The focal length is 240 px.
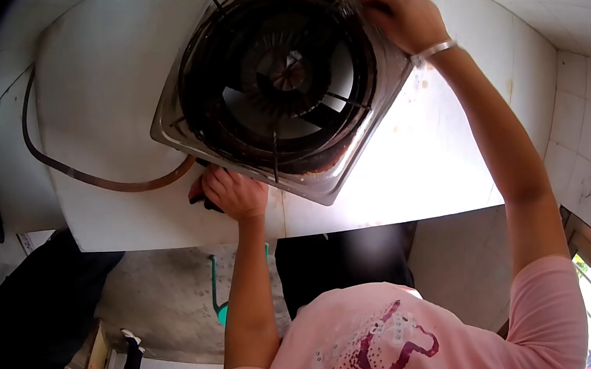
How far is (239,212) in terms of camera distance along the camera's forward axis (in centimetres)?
42.8

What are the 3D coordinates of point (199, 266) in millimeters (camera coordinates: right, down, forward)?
(-669, 543, 1494)

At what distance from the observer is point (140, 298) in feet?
5.254

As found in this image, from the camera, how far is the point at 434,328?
0.620 ft

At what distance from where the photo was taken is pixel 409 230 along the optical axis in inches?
58.01

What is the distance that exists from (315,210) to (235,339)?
29.9cm

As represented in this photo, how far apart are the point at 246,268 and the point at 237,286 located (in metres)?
0.032

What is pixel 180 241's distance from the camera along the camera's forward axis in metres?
0.483

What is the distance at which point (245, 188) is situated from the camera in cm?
40.3

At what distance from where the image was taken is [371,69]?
283mm

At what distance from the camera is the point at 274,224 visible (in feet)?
1.621

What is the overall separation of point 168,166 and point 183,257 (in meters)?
1.279

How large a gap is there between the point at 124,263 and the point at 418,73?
208.1 cm

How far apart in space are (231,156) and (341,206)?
0.901ft

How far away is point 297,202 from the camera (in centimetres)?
47.4

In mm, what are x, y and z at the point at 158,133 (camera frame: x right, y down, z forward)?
(-184, -69, 280)

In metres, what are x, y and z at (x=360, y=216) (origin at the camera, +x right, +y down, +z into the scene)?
(0.143, 0.070, 0.517)

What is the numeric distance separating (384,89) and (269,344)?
14.65 inches
